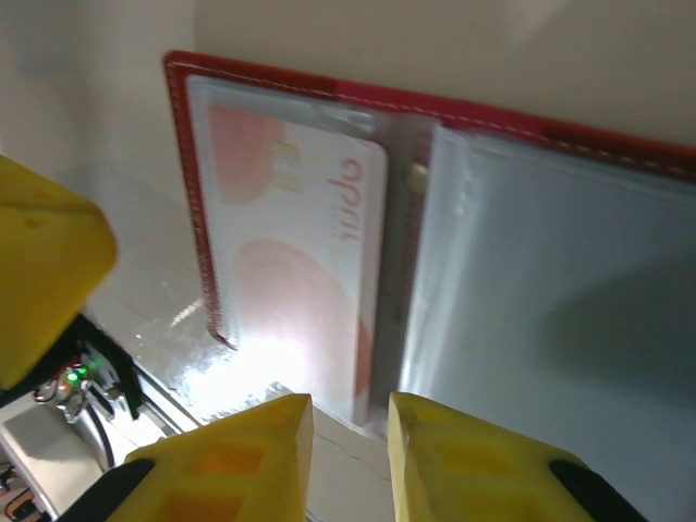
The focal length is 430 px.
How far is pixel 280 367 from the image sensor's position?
15.6 cm

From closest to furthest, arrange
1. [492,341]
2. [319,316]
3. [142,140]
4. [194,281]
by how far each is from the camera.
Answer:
[492,341] < [319,316] < [142,140] < [194,281]

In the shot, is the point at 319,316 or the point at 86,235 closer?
the point at 86,235

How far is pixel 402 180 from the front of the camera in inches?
3.50

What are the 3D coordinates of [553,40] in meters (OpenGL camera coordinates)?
(0.031, 0.034, -0.065)

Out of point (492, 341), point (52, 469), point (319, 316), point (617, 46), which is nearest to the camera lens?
point (617, 46)

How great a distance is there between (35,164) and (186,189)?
5.95 inches

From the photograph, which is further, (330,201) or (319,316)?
(319,316)

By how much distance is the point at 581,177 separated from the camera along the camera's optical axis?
67 millimetres

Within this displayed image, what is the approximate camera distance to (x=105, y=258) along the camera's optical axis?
4.35 inches

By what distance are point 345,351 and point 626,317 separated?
0.073 meters

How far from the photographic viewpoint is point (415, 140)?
0.082 metres

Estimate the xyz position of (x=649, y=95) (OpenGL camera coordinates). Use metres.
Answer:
(0.043, 0.024, -0.061)

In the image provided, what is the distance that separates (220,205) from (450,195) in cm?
7.5

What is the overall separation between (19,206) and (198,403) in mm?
164

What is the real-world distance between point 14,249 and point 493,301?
0.332 feet

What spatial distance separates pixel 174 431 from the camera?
11.36 inches

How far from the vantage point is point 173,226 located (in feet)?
0.542

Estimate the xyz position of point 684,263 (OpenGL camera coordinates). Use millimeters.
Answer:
(50, 0, -63)

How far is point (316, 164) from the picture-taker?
0.322 feet

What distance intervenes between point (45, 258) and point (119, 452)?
43.1cm

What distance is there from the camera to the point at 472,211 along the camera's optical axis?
81 mm

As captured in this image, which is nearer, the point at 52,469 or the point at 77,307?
the point at 77,307
